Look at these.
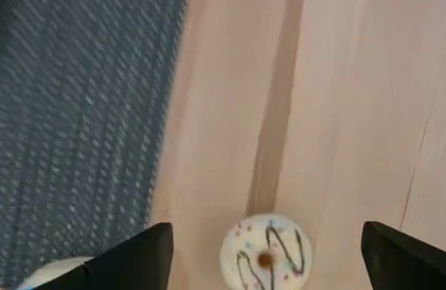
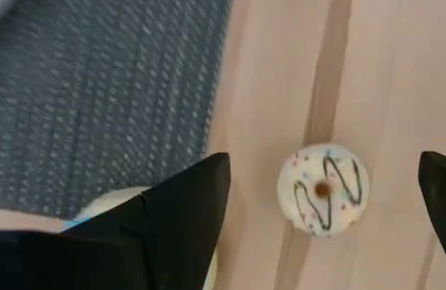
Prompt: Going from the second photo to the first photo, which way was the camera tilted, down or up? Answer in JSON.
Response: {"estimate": "up"}

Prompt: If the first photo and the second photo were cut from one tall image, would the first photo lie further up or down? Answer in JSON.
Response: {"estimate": "up"}

